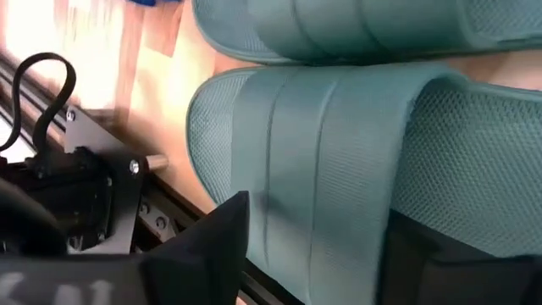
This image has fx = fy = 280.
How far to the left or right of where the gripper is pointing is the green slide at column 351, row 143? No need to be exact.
right 13 millimetres
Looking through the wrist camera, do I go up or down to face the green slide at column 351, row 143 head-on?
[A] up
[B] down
[A] up
